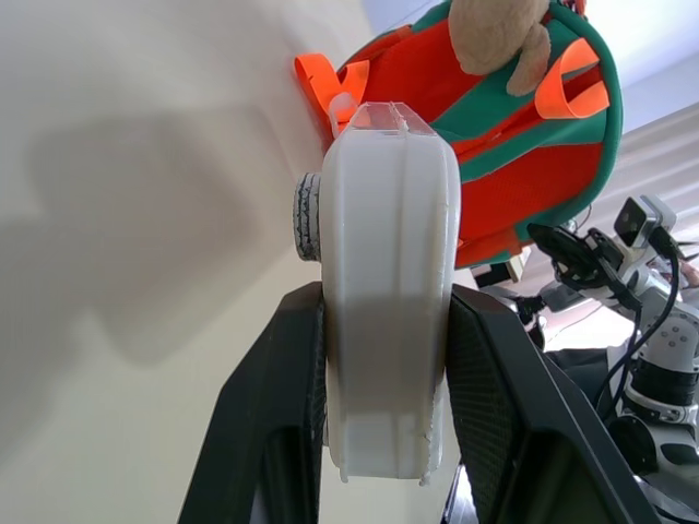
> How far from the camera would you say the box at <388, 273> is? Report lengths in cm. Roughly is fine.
About 8 centimeters
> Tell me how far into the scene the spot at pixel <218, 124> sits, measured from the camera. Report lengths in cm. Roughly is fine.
About 21 centimeters
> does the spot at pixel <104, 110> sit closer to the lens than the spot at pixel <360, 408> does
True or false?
False
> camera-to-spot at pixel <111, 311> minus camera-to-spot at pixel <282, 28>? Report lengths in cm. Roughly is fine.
About -18 centimeters
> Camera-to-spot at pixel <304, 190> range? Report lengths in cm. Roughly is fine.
About 10 centimeters
